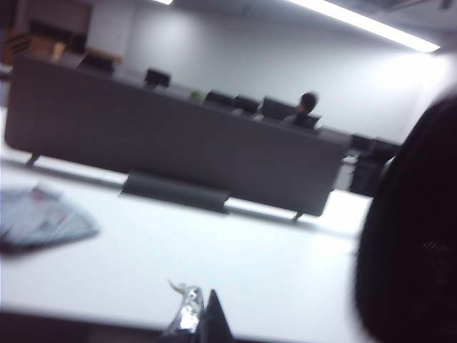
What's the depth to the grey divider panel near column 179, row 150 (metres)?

1.212 m.

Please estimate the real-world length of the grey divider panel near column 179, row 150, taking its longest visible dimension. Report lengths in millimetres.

1232 mm.

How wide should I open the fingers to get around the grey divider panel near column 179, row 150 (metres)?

0.295 m.

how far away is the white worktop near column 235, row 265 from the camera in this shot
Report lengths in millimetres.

832 mm.

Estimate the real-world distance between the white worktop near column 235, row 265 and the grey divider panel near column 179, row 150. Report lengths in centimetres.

54.0 cm.

